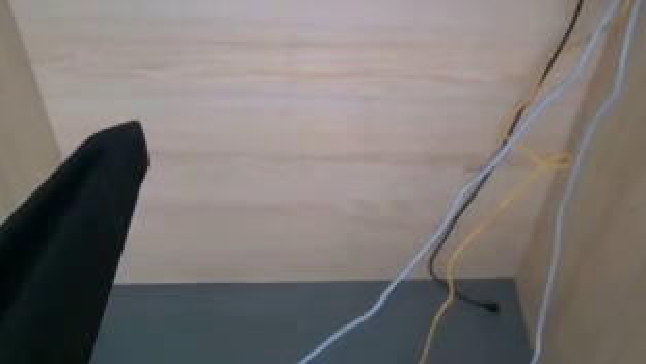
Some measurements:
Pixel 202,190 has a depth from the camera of 41 inches.
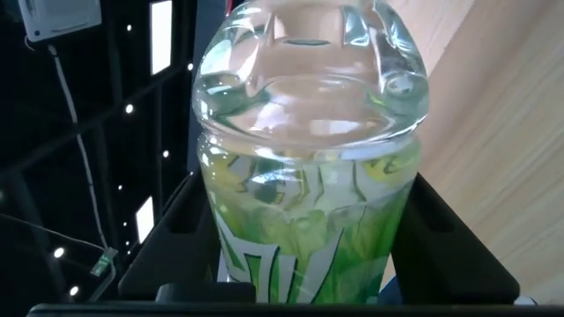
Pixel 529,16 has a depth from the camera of 9 inches.
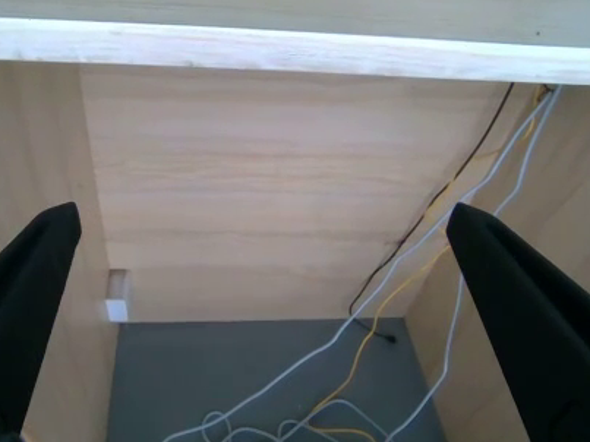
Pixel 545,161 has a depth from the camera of 33 inches.
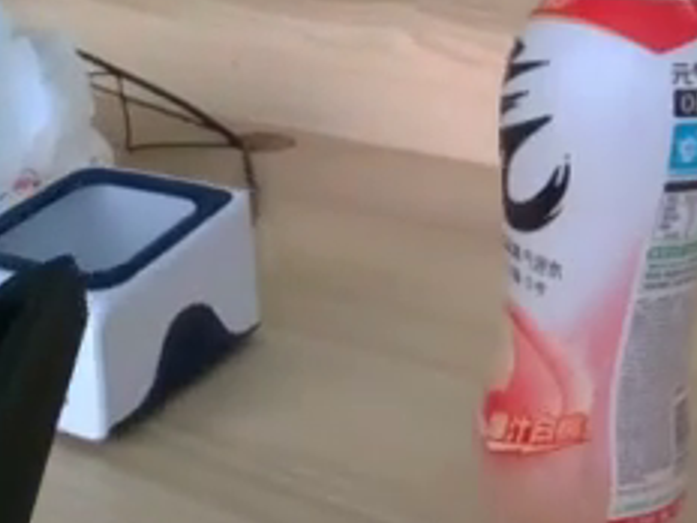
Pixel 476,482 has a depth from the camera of 14 inches.
